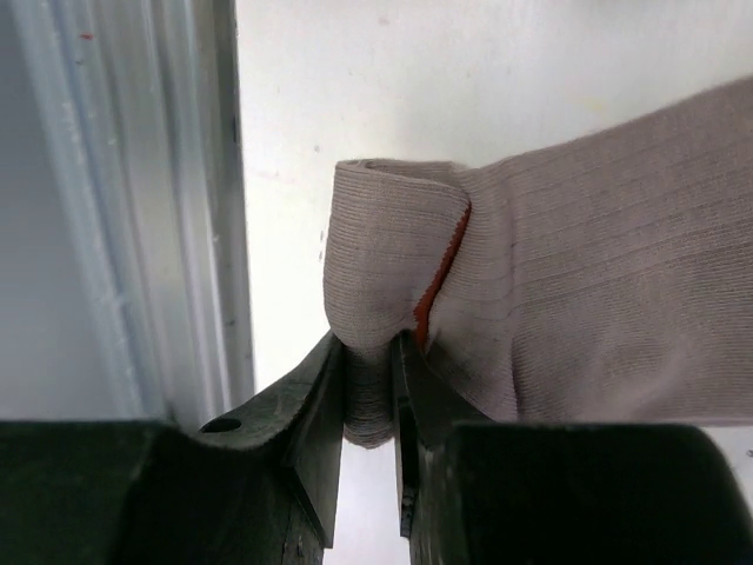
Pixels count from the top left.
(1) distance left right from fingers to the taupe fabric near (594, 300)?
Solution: Should be 5.8 cm right.
